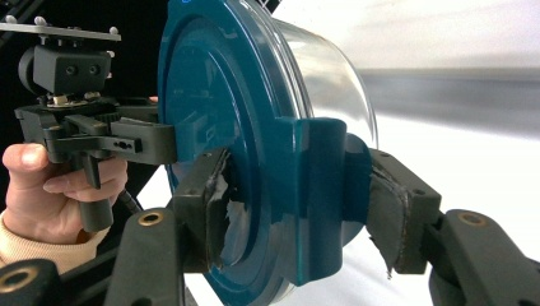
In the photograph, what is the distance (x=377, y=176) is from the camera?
8.1 centimetres

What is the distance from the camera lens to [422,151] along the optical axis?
0.717ft

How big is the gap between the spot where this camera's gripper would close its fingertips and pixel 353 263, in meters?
0.134

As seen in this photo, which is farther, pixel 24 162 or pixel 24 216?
pixel 24 216

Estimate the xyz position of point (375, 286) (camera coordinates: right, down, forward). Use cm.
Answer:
(7.3, 9.2, 19.1)

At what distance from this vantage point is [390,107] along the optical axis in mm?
259

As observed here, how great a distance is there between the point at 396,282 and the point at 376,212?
0.442 ft

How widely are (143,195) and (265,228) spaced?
46.0 cm

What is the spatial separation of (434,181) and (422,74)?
10.2cm

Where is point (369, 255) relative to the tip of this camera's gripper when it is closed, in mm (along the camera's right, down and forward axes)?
(65, 69, 91)

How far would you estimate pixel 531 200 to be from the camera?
0.530 ft

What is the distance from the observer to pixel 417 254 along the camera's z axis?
0.226 ft

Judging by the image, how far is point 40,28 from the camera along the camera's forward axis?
0.571ft

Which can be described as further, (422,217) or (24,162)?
(24,162)

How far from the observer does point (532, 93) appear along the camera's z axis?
0.190 meters

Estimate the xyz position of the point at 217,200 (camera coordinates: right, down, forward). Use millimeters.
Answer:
(-14, 13, 74)

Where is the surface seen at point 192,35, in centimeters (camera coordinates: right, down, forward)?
(-3.3, -5.1, 12.0)

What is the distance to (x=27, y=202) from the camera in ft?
0.685

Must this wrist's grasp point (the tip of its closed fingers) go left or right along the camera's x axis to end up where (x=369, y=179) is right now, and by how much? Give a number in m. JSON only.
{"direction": "right", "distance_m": 0.022}

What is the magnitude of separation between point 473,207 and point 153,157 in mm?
204

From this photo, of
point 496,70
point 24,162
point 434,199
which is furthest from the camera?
point 496,70

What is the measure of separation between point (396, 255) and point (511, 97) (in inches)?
7.90

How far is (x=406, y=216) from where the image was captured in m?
0.067

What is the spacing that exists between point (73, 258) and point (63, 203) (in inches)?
2.33

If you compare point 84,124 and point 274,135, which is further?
point 84,124

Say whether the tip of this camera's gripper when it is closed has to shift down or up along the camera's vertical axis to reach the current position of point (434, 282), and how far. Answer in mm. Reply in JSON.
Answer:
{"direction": "down", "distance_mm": 24}

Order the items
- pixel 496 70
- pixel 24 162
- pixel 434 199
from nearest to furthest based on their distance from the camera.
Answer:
pixel 434 199, pixel 24 162, pixel 496 70
